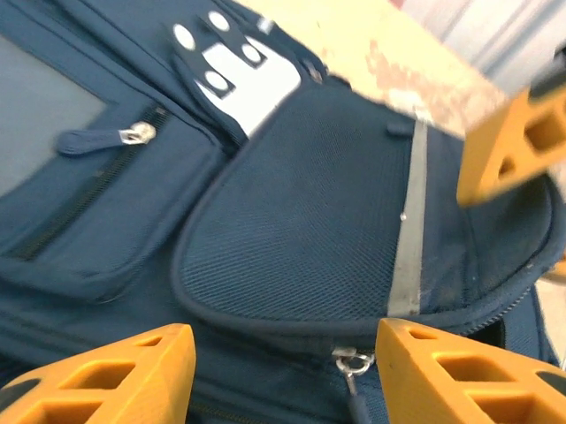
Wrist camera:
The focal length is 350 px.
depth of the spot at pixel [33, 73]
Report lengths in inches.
Estimated at 7.0 inches.

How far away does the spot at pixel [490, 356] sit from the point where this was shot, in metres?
It's about 0.069 metres away.

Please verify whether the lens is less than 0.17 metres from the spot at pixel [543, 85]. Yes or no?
yes

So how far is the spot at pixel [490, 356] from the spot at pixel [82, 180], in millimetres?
Estimated: 171 millimetres.

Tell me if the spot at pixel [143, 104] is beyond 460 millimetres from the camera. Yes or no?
no

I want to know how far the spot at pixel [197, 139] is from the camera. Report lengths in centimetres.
Its depth is about 20.0 centimetres.

